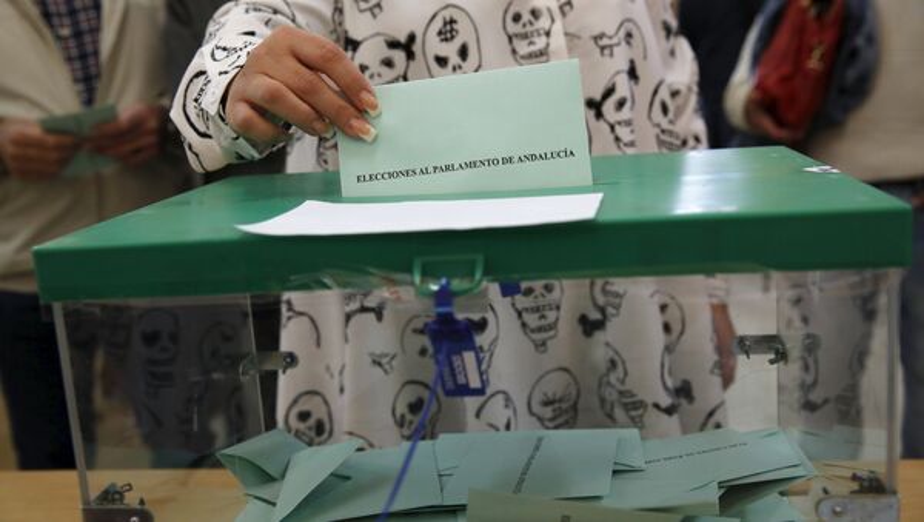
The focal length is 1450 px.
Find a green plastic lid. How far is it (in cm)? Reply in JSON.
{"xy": [619, 234], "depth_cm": 83.1}
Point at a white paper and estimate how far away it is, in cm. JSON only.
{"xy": [425, 216], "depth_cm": 87.7}
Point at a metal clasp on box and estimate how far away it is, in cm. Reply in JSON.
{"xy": [448, 270], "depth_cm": 84.5}
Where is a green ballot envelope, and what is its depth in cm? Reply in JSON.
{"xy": [475, 134], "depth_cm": 95.3}
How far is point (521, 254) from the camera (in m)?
0.84
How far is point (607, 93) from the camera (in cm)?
125.2
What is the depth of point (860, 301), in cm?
88.3
